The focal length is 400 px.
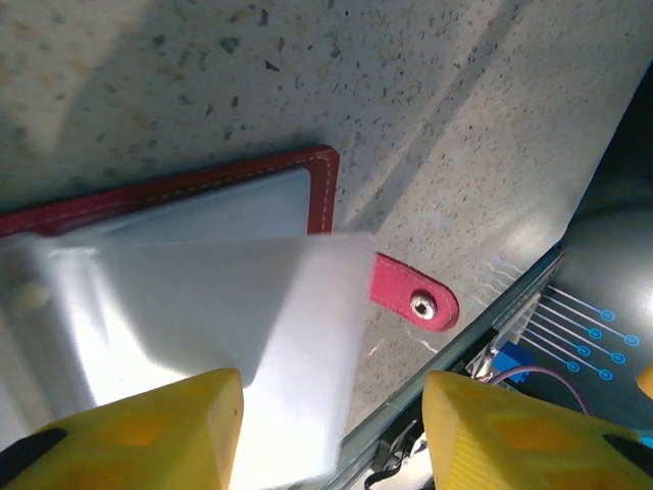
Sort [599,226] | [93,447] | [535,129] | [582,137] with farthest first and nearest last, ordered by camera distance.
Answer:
[599,226], [582,137], [535,129], [93,447]

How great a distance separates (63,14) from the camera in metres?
0.06

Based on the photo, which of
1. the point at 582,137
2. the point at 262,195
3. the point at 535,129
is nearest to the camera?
the point at 262,195

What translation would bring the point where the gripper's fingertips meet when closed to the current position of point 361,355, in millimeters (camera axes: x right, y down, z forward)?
(17, 25, 118)

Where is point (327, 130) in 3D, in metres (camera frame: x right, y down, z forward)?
(0.000, -0.033, 0.114)

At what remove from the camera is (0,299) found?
0.07 meters

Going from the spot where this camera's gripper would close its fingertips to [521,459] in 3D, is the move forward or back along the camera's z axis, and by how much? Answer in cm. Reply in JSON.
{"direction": "back", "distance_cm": 3.7}

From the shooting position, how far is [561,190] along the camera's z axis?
0.38 metres

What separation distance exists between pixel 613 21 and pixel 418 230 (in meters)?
0.20

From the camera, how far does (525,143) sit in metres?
0.24

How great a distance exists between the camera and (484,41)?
0.498 ft

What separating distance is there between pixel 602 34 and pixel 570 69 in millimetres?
39

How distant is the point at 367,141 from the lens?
0.425 feet

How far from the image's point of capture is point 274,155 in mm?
103

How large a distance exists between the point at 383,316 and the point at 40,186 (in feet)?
0.55

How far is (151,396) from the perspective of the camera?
0.07m

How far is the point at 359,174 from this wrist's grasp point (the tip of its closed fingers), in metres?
0.07

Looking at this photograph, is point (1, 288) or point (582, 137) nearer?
point (1, 288)

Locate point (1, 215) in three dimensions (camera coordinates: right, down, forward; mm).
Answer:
(-55, -5, 66)

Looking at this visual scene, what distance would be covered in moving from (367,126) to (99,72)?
0.08m

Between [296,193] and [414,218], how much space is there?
3.34 inches

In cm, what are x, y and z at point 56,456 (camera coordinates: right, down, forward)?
(-3.9, 3.1, 5.7)

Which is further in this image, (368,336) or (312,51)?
(368,336)

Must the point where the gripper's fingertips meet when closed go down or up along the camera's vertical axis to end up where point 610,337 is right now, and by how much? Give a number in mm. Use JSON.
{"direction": "down", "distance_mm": 98}

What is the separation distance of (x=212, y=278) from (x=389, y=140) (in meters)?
0.08

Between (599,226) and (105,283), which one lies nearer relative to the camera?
(105,283)

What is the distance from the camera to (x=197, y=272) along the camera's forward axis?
0.09 m
